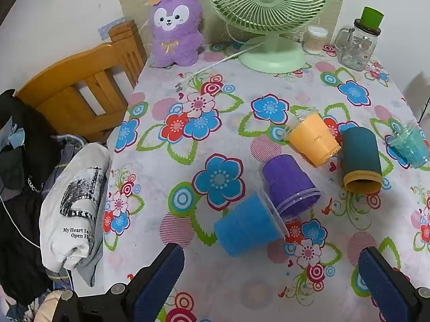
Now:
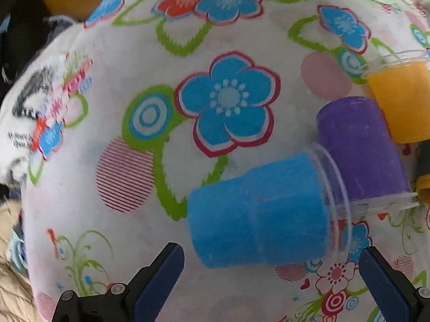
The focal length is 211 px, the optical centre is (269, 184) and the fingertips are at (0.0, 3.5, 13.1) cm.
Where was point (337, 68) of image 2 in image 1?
[271, 140]
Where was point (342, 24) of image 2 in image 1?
[268, 108]
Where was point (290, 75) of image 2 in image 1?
[246, 156]
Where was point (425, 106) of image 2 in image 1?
[321, 139]
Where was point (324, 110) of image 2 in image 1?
[263, 169]
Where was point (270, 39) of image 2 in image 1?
[230, 139]
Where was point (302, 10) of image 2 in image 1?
[242, 111]
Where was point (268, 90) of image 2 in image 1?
[237, 169]
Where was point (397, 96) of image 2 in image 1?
[304, 143]
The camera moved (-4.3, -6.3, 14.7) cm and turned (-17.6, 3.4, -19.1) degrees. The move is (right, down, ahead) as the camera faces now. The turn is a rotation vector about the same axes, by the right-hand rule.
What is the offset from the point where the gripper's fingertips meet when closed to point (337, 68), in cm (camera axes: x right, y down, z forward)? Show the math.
Match in image 1: (271, 140)
Lens distortion: too large to triangulate
Depth: about 18.1 cm
Right of the camera: about 6.8 cm
Down from the camera: about -11.7 cm
From the fingertips = (right, down, depth) - fingertips = (6.8, -11.7, 18.1) - (0.0, 3.5, 13.1) = (6.8, -15.2, 5.0) cm
Would closing now pinch that exact spot? no
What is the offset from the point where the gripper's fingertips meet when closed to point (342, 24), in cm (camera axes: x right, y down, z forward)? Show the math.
Match in image 1: (268, 108)
Lens distortion: too large to triangulate
Depth: about 18.8 cm
Right of the camera: about 8.8 cm
Down from the camera: about -19.4 cm
From the fingertips = (right, down, depth) - fingertips = (8.8, -19.4, 18.8) - (0.0, 3.5, 13.1) = (8.8, -22.9, 5.7) cm
Would closing now pinch that exact spot? no
